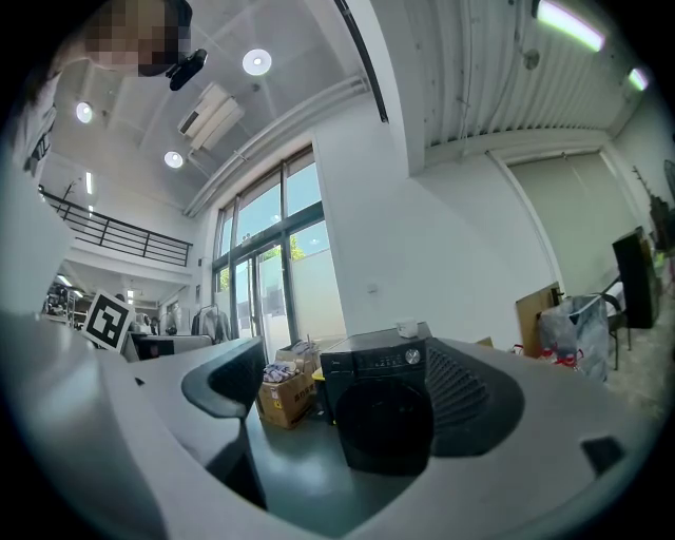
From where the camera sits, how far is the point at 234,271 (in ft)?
11.130

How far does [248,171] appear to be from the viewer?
3447mm

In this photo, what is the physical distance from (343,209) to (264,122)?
3.295 metres

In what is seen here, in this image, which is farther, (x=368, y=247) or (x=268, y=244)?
(x=268, y=244)

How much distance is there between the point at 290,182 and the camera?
3.132 metres

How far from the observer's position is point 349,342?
1010 millimetres

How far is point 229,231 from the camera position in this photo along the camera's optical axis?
3.966m

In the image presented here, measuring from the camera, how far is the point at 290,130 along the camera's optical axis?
2848 mm

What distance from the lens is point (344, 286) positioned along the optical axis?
176.5 centimetres

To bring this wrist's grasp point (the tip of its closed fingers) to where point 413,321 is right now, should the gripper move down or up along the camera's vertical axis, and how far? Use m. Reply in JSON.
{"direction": "down", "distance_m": 0.232}

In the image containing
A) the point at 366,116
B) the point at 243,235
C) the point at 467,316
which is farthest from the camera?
the point at 243,235

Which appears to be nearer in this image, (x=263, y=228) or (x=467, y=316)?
(x=467, y=316)

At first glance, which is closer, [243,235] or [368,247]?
[368,247]

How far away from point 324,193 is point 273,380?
2.356 meters

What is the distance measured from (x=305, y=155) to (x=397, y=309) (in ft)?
12.018

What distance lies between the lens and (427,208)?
5.030ft

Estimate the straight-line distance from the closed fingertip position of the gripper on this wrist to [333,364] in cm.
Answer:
80.9

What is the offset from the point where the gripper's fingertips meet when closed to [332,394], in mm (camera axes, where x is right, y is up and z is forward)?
(-33, -655, 618)

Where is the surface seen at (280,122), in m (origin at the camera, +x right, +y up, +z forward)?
(-1.287, 3.034, 2.640)

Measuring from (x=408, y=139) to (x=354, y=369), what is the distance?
6.124 ft

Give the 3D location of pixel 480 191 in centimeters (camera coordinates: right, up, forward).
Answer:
(151.9, 79.0, 131.0)

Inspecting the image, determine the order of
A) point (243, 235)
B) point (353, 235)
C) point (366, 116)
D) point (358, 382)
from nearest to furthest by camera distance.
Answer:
point (358, 382)
point (353, 235)
point (366, 116)
point (243, 235)

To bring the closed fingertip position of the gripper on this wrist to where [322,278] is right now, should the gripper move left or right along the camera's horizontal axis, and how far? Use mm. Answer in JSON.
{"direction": "left", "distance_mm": 255}

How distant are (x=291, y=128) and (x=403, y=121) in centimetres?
297.6

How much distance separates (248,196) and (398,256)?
4288 mm

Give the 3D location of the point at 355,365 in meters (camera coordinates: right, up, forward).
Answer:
(0.078, -0.501, 0.713)

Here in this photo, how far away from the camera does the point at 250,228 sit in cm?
345.8
